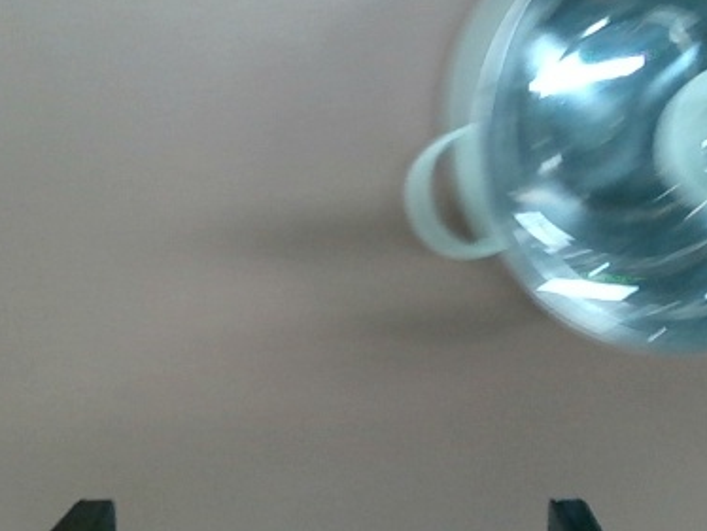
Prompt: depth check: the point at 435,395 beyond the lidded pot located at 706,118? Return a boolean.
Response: true

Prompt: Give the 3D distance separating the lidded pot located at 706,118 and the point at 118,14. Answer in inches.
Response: It's about 14.2 in.

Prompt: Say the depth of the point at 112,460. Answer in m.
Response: Depth: 0.559 m.

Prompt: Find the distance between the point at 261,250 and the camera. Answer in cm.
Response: Maybe 51.7 cm.

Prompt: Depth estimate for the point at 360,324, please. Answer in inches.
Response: The camera is 20.9 in from the point at 360,324.

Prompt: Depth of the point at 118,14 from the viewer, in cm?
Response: 47.3 cm.

